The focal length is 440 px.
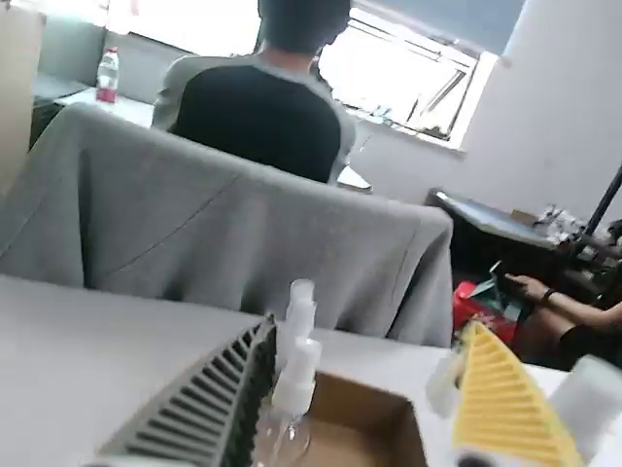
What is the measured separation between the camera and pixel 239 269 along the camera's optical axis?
54.2 cm

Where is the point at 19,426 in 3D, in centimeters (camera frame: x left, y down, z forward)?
(22.9, 15.0, 34.3)

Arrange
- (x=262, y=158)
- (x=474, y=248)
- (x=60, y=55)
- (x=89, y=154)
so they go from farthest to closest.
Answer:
1. (x=474, y=248)
2. (x=60, y=55)
3. (x=262, y=158)
4. (x=89, y=154)

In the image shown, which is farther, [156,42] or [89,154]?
[156,42]

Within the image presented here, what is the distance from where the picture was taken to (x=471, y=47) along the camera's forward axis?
8.641ft

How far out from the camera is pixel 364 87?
266.6cm

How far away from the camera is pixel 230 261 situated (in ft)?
1.745

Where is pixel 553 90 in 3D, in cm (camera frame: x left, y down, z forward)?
(-155.8, -93.2, 284.1)

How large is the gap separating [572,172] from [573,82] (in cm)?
59.9

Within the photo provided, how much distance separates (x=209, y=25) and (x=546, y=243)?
6.515ft

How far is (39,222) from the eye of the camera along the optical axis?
47.3 cm

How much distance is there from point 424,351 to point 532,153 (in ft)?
9.141

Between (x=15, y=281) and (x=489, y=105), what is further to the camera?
(x=489, y=105)

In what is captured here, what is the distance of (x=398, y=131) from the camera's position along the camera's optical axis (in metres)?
2.770

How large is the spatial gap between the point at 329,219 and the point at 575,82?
3026mm

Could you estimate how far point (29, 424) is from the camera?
348 millimetres

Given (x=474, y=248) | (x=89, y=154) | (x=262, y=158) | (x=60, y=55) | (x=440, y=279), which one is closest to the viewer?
(x=89, y=154)

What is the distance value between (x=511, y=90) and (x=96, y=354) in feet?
9.735

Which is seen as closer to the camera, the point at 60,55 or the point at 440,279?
the point at 440,279

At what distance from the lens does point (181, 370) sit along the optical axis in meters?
0.459

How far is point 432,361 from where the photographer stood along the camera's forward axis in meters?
0.602

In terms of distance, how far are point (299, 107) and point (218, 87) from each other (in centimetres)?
15.3

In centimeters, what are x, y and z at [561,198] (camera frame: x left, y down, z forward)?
(-173.4, -25.5, 306.6)
